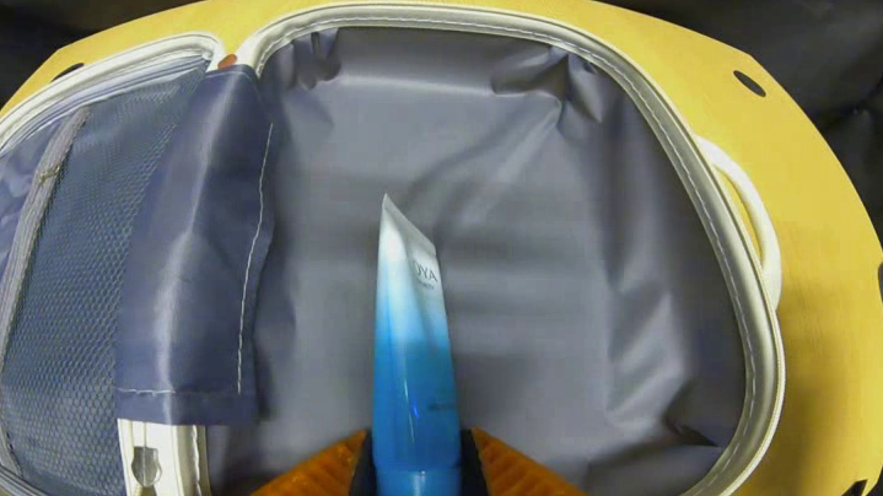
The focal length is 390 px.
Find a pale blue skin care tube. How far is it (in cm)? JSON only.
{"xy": [413, 409], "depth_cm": 12.2}
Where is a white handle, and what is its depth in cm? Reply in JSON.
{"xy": [757, 222], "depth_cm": 20.5}
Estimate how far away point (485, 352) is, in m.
0.167
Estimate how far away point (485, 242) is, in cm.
18.6
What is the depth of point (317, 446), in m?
0.143
